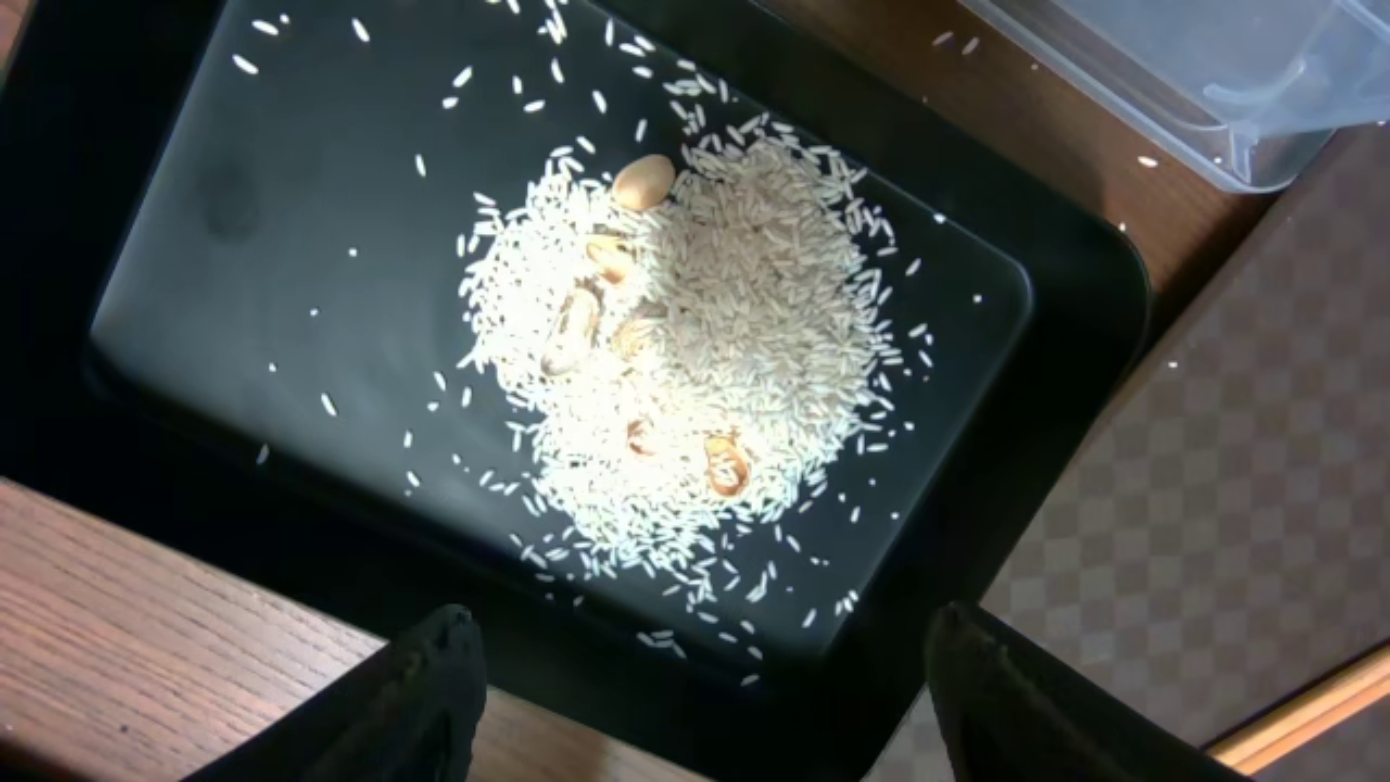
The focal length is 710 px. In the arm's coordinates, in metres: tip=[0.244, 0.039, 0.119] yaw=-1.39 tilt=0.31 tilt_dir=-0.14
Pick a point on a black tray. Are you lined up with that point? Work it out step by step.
Black tray: at (287, 183)
Spot straight below the gripper: (655, 434)
Offset right in the image ≈ -0.105 m
Offset up in the image ≈ 0.073 m
Image right, in the arm's axes = (cos(yaw), sin(yaw)) = (cos(-1.39), sin(-1.39)) = (0.180, -0.984)
Image up, in the arm's axes = (-sin(yaw), cos(yaw)) = (0.984, 0.180)
Move = offset right * image right + offset up * image up = -0.105 * (0.180, -0.984) + 0.073 * (0.984, 0.180) = (0.053, 0.116) m
New position = tip + move = (0.244, 0.039) + (0.053, 0.116) = (0.297, 0.155) m
Distance to move = sqrt(0.053^2 + 0.116^2) = 0.128 m
Lined up (within 0.02 m)? 0.128 >= 0.02, so no
